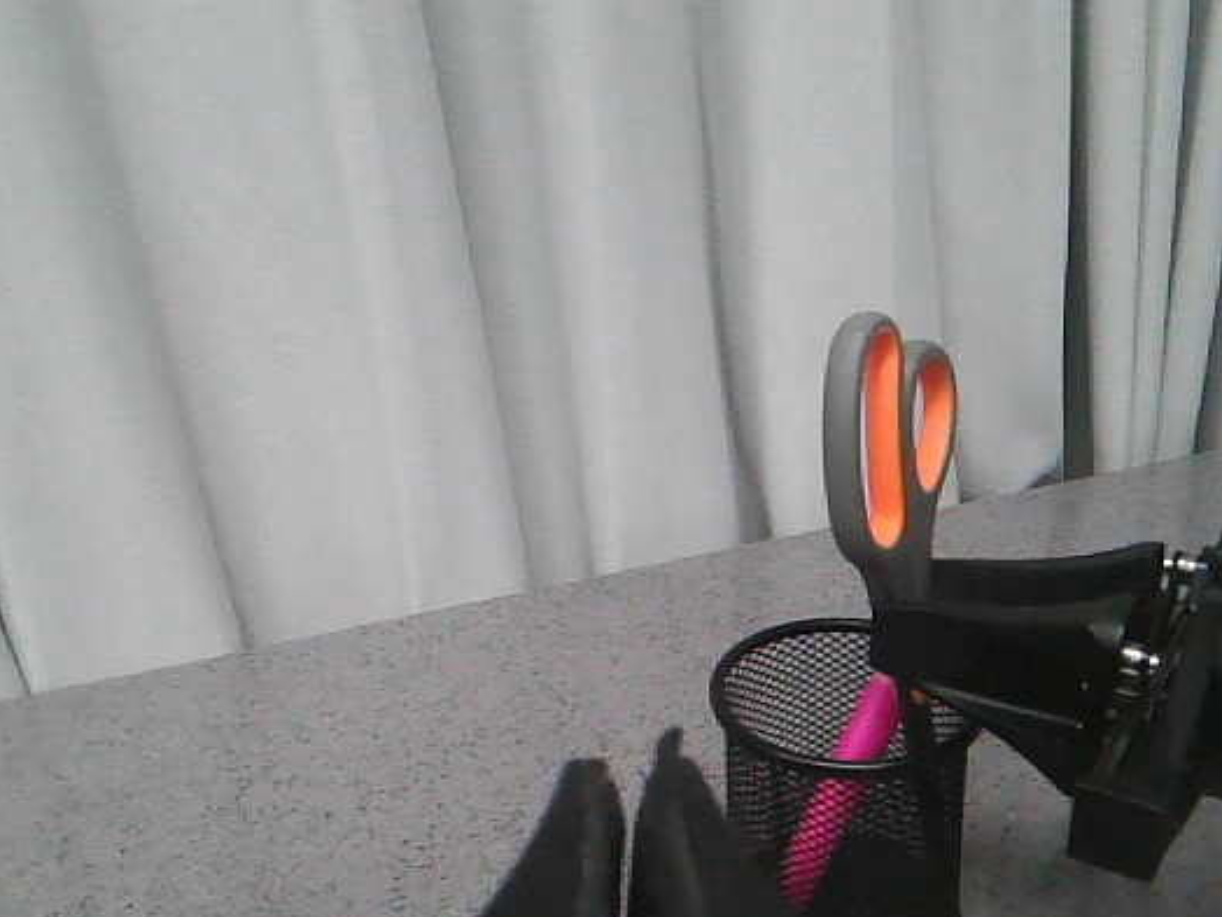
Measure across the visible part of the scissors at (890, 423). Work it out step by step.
Physical size ≈ 7.9 cm
Edge pixels: (890, 318), (890, 603)
Apparent size = 603 − 318 = 285 px
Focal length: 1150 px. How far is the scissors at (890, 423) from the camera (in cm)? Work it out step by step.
Distance from the camera = focal length × physical size / apparent size = 1150 × 7.9 / 285 = 31.9 cm
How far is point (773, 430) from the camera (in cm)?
68.8
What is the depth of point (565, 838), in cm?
9.3
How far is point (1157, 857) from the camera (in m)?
0.270
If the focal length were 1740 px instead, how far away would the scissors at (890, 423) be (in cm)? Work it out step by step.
Distance from the camera = focal length × physical size / apparent size = 1740 × 7.9 / 285 = 48.2 cm
